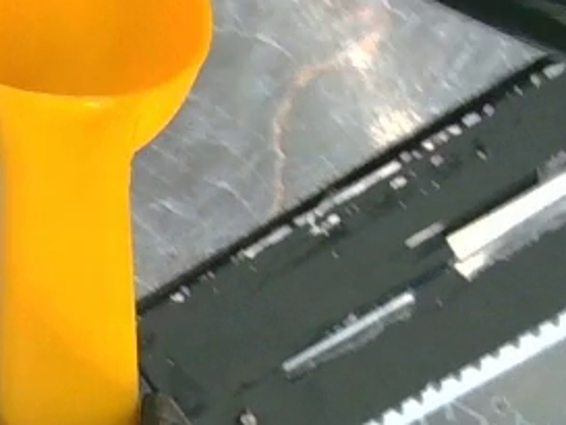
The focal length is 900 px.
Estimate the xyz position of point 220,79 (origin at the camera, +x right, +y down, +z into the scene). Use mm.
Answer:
(-29, -57, 400)

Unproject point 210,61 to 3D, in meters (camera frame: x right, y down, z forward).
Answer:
(-0.033, -0.065, 0.396)

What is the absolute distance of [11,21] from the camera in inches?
6.65

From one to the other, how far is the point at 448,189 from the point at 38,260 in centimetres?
32.5

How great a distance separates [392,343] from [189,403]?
10.3 centimetres

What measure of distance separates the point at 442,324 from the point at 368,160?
92mm

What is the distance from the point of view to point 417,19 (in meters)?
0.42

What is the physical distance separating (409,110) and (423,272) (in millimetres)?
78

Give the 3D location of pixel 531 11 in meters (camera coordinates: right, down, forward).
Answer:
(0.041, -0.034, 0.170)

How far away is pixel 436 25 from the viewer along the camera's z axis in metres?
0.42

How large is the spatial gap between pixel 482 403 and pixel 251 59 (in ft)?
0.70

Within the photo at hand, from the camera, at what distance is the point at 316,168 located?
424 mm

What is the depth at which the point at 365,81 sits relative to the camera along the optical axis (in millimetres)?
419

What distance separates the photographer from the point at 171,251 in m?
0.42

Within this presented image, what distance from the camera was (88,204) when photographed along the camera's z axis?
5.69 inches

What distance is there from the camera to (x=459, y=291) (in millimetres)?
458

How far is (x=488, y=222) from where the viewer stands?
0.45 meters

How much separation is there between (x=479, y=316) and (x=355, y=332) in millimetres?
62
